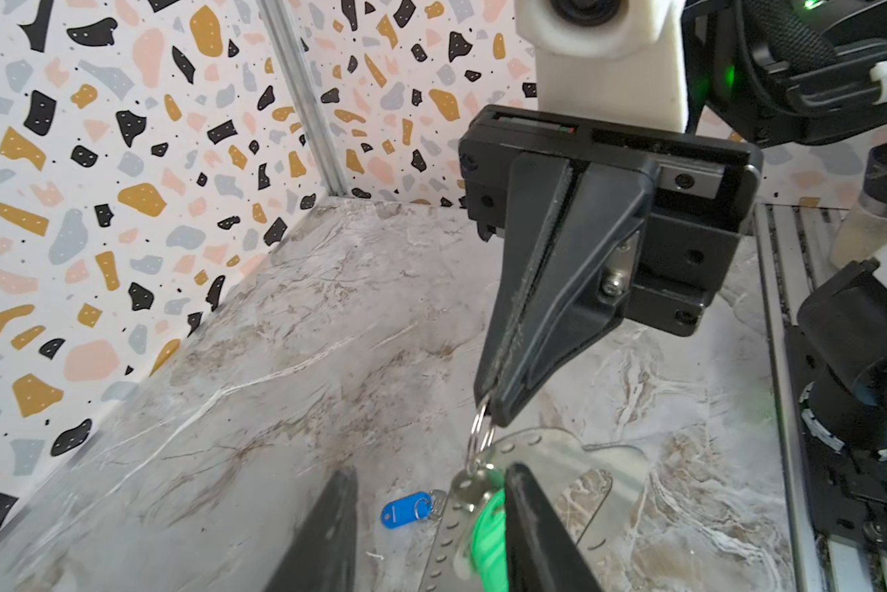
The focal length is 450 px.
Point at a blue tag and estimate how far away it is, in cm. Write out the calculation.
Pixel: (405, 508)
Endpoints: (381, 518), (431, 502)
Size in pixels = √((431 − 381)² + (518 − 502)²) = 52 px
True size ≈ 4.9 cm
Distance from the camera = focal length × true size / size in pixels = 450 × 4.9 / 52 = 42.4 cm
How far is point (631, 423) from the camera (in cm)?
43.9
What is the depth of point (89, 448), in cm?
57.3
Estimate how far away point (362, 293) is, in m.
0.66
